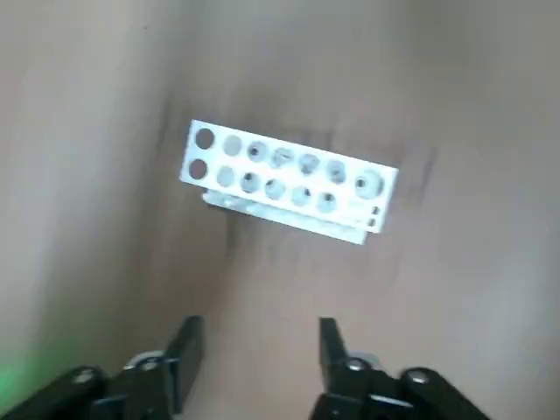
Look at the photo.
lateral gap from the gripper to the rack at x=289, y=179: right 16 mm
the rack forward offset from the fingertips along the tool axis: 214 mm
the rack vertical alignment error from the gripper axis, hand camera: up 64 mm
